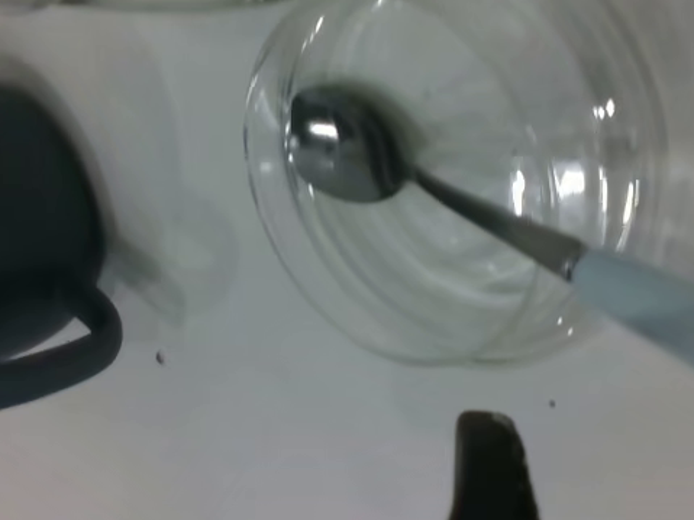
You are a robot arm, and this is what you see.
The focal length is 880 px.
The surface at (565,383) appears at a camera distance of 0.186 metres.
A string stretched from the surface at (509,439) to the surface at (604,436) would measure 0.078 metres.
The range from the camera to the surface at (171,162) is 0.250 metres.
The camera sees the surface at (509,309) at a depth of 0.188 metres.
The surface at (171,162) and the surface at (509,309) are 0.111 metres apart.
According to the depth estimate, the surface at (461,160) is 0.182 metres from the camera.
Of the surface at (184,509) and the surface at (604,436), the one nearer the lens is the surface at (604,436).
